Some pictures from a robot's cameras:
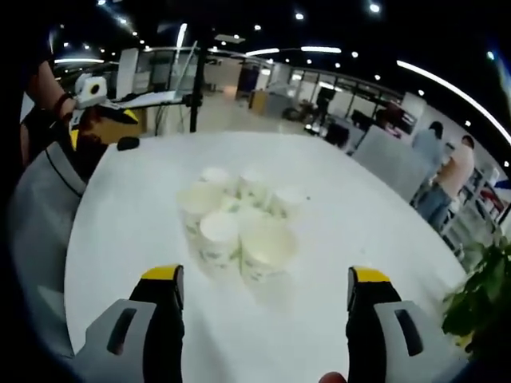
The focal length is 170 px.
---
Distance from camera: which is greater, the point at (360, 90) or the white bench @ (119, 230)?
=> the point at (360, 90)
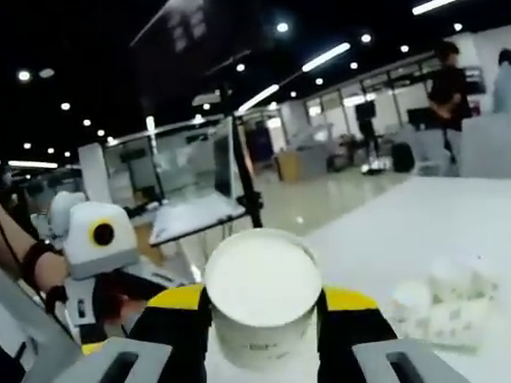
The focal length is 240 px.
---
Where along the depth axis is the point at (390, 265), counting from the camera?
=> ~45.8 centimetres
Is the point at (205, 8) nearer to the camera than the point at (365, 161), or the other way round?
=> the point at (205, 8)
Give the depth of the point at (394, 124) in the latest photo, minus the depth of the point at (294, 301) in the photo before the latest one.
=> 426.6 centimetres
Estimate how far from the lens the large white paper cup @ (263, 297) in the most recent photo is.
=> ~9.5 centimetres
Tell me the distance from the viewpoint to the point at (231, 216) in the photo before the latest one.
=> ~22.7 centimetres
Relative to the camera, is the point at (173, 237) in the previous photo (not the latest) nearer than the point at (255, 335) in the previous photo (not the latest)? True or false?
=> false
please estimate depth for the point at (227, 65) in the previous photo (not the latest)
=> ~436.0 centimetres
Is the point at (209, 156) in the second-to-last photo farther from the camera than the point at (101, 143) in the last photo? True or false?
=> false
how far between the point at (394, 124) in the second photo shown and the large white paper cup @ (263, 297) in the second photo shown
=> ~552.9 centimetres
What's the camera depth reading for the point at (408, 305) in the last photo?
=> ~23.7 centimetres
